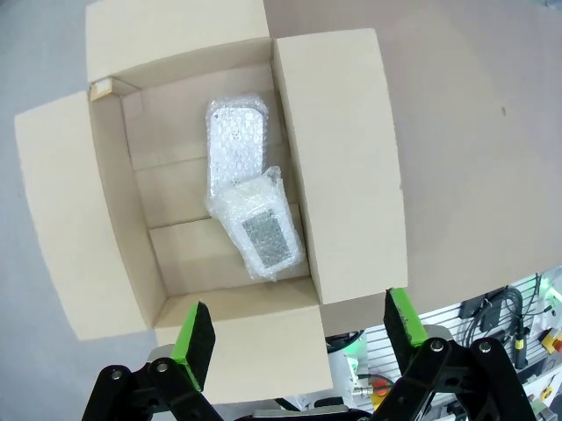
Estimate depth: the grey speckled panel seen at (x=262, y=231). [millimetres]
About 401 millimetres.
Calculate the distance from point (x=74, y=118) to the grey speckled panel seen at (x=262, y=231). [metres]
About 0.294 metres.
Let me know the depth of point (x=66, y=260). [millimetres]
About 367 millimetres.
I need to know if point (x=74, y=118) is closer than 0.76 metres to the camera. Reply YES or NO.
YES.
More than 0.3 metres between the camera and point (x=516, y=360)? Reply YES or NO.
YES.
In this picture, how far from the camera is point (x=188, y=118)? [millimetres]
About 448 millimetres.
